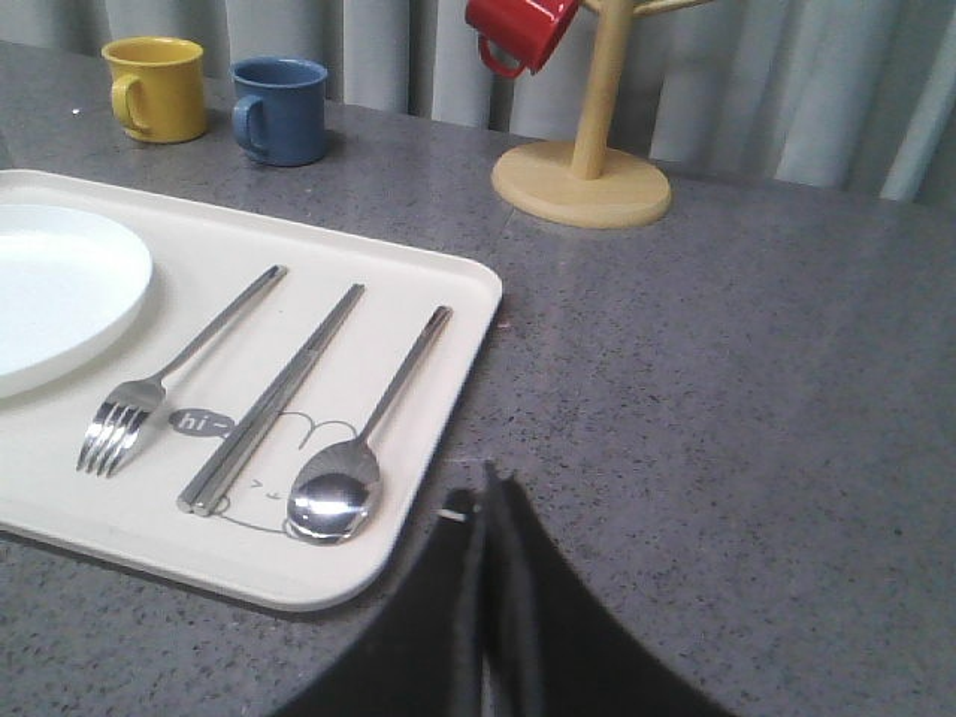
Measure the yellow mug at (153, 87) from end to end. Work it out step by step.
Physical size: about 9.4 cm
Edges: (151, 35), (157, 143)
Size in the image = sqrt((157 - 151)^2 + (143 - 35)^2) = 108 px
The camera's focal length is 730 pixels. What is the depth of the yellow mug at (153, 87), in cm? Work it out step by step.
Depth = focal length * physical size / size in the image = 730 * 9.4 / 108 = 63.5 cm
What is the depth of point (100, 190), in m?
0.516
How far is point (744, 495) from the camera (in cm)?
34.7
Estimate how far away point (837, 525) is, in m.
0.337
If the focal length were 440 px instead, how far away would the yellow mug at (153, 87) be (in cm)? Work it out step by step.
Depth = focal length * physical size / size in the image = 440 * 9.4 / 108 = 38.3 cm
